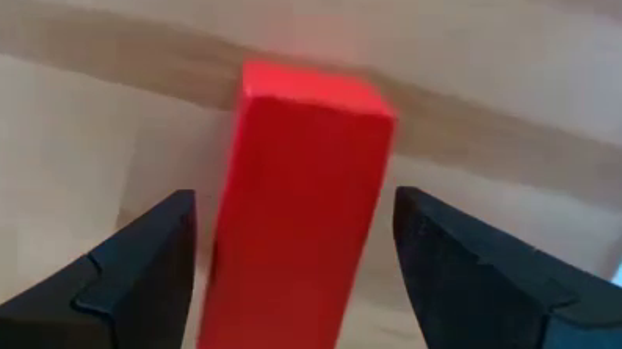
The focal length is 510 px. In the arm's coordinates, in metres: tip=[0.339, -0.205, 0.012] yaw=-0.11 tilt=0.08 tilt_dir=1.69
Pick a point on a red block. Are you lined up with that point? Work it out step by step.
Red block: pixel (317, 121)
Going straight down, the gripper lands at: (302, 207)
Offset right in the picture ≈ 0.002 m
Offset up in the picture ≈ 0.022 m
Picture right, in the arm's axes = (cos(yaw), sin(yaw)) = (cos(-0.11), sin(-0.11)) = (0.994, -0.110)
Picture up, in the arm's axes = (-sin(yaw), cos(yaw)) = (0.110, 0.994)
Move = offset right * picture right + offset up * picture up = 0.002 * (0.994, -0.110) + 0.022 * (0.110, 0.994) = (0.004, 0.022) m
Target = tip + move = (0.339, -0.205) + (0.004, 0.022) = (0.343, -0.183) m
Distance to move = sqrt(0.004^2 + 0.022^2) = 0.022 m
Lined up (within 0.02 m)? 0.022 >= 0.02, so no
